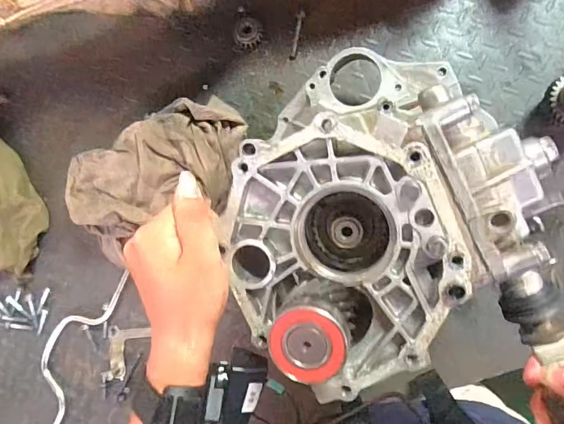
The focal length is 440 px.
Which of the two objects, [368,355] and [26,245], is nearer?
[368,355]

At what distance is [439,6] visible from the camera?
65.8 cm

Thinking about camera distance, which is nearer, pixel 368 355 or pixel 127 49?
pixel 368 355

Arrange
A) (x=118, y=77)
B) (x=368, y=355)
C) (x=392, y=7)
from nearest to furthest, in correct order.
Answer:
1. (x=368, y=355)
2. (x=392, y=7)
3. (x=118, y=77)

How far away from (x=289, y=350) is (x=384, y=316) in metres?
0.078

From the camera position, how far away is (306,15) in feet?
2.201

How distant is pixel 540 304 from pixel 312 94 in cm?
36.6

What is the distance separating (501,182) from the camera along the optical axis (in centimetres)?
30.6

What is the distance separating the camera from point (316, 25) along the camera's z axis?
675mm

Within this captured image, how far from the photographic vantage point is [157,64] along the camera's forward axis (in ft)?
2.353

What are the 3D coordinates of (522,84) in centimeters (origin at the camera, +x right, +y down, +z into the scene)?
(35.0, -18.5, 64.4)

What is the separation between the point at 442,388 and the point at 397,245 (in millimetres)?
377

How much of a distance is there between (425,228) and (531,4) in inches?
21.01

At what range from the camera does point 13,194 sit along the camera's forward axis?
2.303 feet

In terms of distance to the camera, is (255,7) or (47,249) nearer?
(255,7)

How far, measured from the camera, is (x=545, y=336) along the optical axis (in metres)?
0.326

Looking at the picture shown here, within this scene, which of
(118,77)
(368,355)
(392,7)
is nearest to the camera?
(368,355)

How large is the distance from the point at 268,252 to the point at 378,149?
107 millimetres

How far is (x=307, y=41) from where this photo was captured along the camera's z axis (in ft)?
2.231

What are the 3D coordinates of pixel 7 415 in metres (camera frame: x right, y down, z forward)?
(-0.444, 0.329, 0.716)

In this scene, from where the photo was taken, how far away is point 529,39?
0.642 meters

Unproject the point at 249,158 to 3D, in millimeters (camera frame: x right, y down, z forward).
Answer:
(-23, -38, 317)

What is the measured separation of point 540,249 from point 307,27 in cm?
51.0
